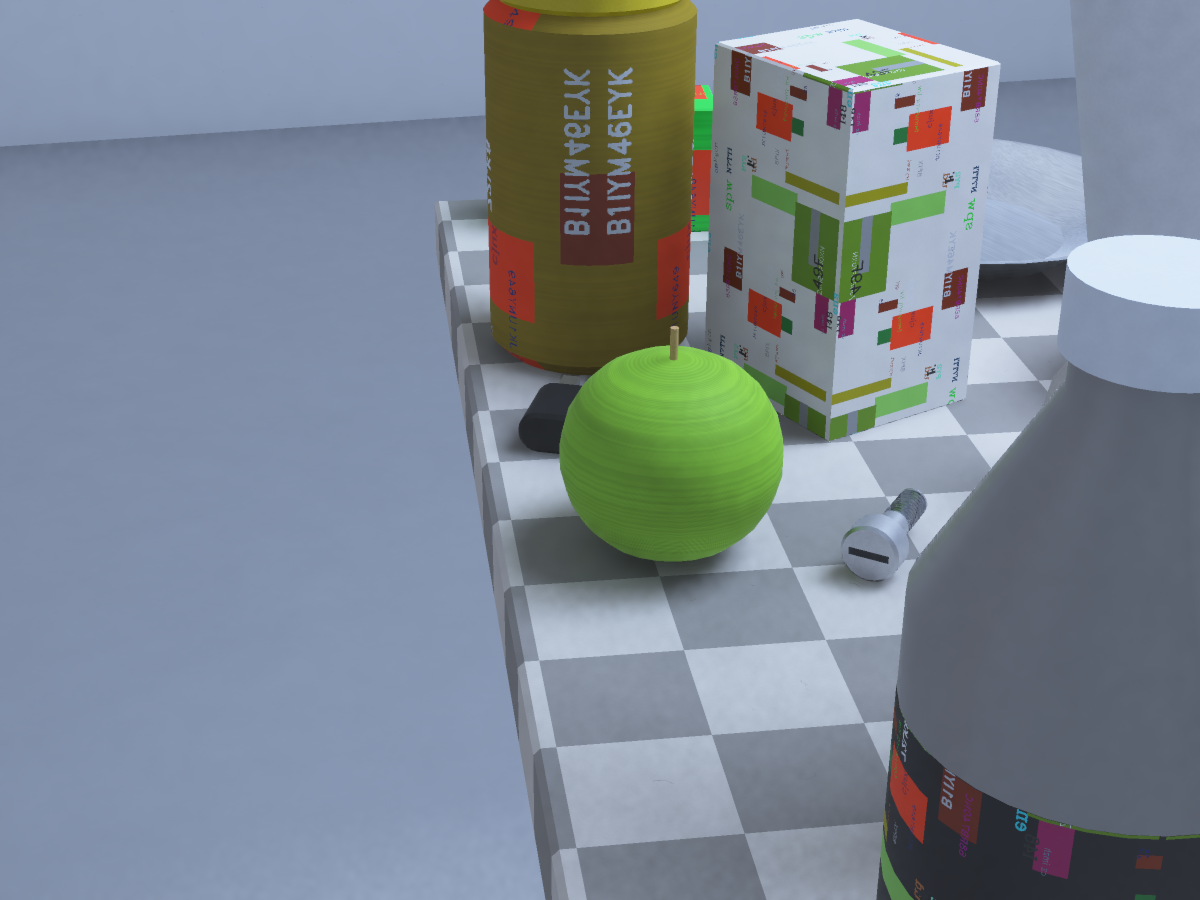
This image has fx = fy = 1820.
### From the viewpoint of this shot, is the bolt @ 882,538 under 400 millimetres away?
No.

### Please tell me the depth of point 275,610 as seen from the camera.
Around 1888 millimetres.

### Compared with the box @ 848,219, is point 75,322 farther from the camera?
Yes.

### Range to point 1181,629?
Around 264 millimetres.

### How far into the scene is point 801,88, counting from the camera?
Around 610 millimetres.

### How far is point 488,50 from where the picture was taken?
Around 660 millimetres.

